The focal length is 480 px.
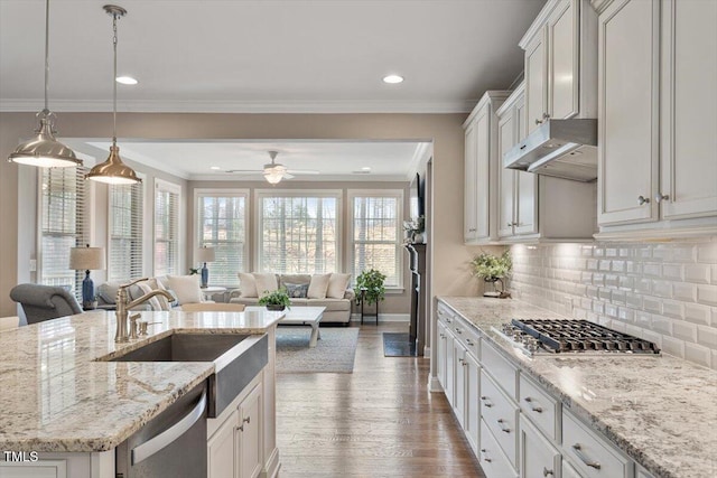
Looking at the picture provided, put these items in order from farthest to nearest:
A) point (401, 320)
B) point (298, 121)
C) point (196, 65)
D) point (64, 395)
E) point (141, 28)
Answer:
point (401, 320)
point (298, 121)
point (196, 65)
point (141, 28)
point (64, 395)

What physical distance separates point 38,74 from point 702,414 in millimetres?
4664

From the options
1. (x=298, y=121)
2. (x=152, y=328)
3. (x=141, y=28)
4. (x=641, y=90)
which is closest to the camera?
(x=641, y=90)

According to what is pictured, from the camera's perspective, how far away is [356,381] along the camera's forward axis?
4.86 metres

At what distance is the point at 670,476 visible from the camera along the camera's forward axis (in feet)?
3.08

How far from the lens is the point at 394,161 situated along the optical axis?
7.58 meters

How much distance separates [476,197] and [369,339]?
3.71m

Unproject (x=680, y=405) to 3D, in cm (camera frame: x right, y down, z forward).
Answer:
(90, 47, 133)

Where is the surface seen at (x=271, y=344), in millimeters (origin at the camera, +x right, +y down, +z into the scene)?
(-513, 622, 2807)

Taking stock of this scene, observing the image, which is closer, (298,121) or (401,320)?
(298,121)

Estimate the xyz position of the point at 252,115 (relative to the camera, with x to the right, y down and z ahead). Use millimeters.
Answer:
(-1001, -1165, 4492)

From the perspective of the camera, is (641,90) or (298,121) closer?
(641,90)

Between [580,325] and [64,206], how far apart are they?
224 inches

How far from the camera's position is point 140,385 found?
141cm

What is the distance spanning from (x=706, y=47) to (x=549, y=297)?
2.20m

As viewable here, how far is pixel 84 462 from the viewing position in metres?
1.06

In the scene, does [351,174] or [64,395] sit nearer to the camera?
[64,395]

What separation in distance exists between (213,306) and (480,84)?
9.13 ft

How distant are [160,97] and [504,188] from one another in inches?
124

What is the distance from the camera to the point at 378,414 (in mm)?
3883

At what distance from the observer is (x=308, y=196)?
928cm

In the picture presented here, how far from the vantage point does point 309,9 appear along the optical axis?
2762mm

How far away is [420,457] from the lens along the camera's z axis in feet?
10.2
